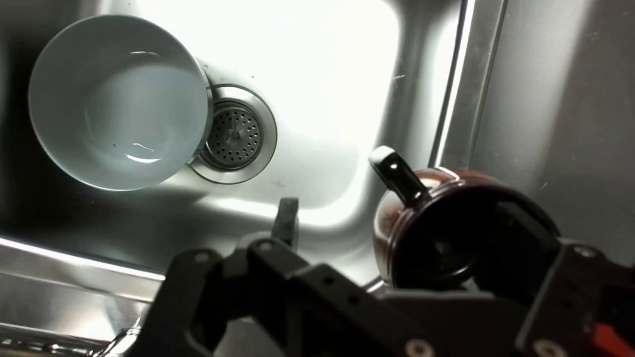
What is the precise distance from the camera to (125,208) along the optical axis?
17.38 inches

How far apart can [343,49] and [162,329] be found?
392mm

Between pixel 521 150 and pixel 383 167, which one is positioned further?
pixel 521 150

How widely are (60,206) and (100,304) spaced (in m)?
0.15

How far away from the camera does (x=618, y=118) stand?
0.28 metres

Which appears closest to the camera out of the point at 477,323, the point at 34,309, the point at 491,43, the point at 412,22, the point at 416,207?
the point at 477,323

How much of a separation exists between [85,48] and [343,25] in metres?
0.28

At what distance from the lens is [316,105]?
16.92 inches

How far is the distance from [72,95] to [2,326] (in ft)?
0.81

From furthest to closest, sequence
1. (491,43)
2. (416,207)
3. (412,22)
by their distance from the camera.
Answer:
(412,22), (491,43), (416,207)

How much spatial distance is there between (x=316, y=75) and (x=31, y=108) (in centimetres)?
29.7

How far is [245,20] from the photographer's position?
1.387ft

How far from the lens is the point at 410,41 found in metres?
0.41

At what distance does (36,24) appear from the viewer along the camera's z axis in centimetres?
38.3

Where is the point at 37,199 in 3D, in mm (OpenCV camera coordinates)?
(-294, 20, 379)

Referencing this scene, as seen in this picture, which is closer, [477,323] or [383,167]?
[477,323]

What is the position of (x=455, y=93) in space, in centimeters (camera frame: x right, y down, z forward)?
(10.6, -6.8, 28.6)

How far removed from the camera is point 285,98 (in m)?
0.43

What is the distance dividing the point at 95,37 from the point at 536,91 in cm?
42.6

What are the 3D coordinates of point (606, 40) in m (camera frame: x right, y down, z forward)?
(0.219, -0.106, 0.279)

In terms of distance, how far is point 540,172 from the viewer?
0.29 m

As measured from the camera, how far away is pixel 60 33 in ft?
1.19
